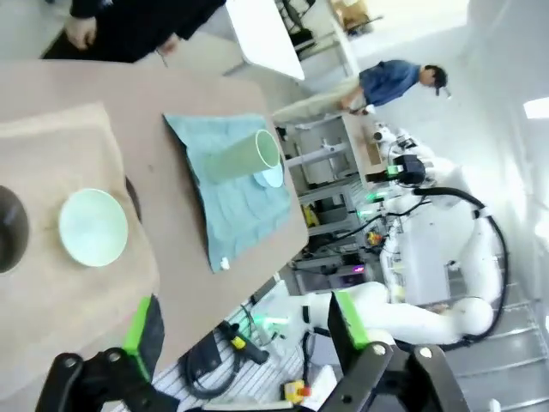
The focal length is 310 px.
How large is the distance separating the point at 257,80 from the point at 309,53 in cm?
126.6

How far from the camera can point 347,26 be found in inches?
134.38

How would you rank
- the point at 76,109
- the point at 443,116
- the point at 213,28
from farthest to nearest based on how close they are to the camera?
the point at 443,116
the point at 213,28
the point at 76,109

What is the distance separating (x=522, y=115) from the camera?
2.42 metres

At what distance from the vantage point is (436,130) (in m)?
4.08

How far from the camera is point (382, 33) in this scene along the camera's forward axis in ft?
10.96

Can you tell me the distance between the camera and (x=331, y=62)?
141.21 inches

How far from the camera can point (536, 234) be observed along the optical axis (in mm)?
2771

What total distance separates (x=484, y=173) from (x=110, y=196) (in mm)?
4901

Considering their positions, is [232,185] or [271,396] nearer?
[232,185]

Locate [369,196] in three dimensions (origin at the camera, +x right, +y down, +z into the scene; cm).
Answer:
(89.8, -13.9, 266.2)

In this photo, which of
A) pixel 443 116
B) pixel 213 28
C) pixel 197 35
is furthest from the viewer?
pixel 443 116

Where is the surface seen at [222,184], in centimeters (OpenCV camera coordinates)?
(-11.1, -7.0, 75.2)

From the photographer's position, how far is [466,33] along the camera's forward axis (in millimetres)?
2915

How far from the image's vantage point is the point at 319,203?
2985 millimetres

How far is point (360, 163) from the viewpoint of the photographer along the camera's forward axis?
2.19 metres

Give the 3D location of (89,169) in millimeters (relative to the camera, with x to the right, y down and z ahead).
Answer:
(-295, -71, 453)

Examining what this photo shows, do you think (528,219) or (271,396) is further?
(528,219)

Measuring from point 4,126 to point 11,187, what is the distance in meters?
0.10

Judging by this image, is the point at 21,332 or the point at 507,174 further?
the point at 507,174

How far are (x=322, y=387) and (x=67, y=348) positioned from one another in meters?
1.06

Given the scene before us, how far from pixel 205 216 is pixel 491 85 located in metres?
4.10

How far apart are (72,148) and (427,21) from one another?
413.3 centimetres
